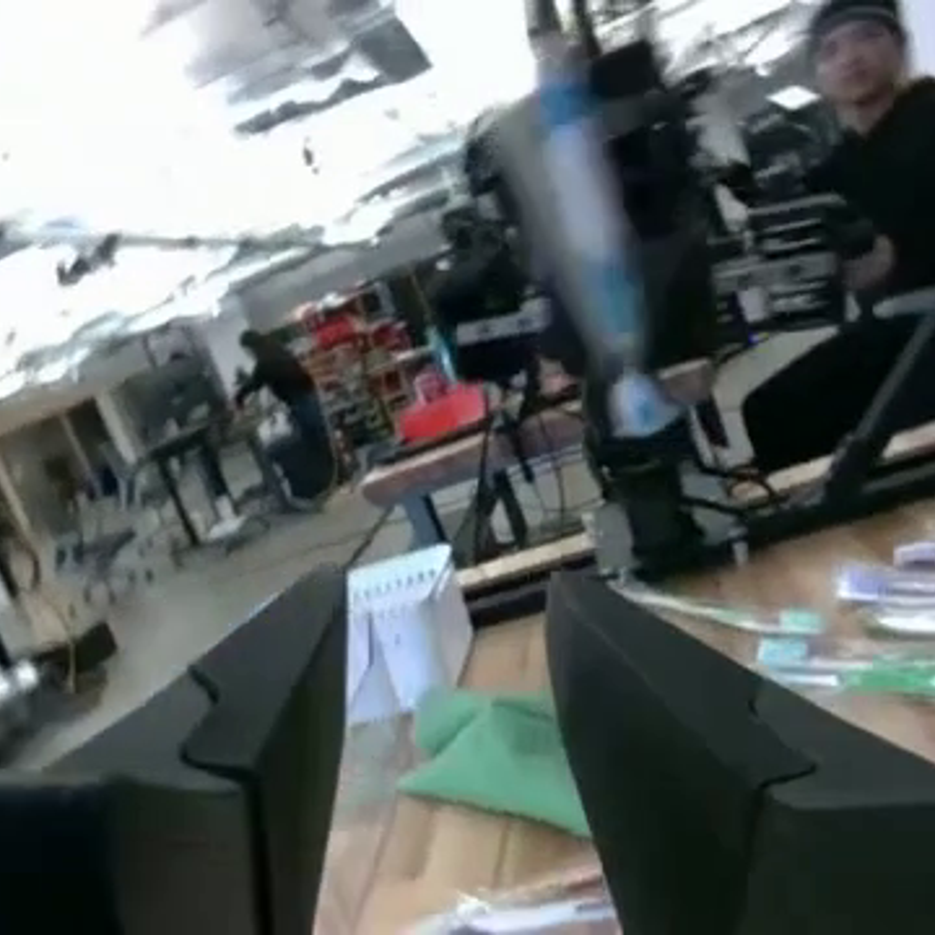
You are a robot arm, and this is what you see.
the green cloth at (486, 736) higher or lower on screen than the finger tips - lower
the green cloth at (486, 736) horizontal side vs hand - right
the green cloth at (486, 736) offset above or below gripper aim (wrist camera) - down by 11.0 inches
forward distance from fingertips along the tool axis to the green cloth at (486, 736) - 13.6 inches
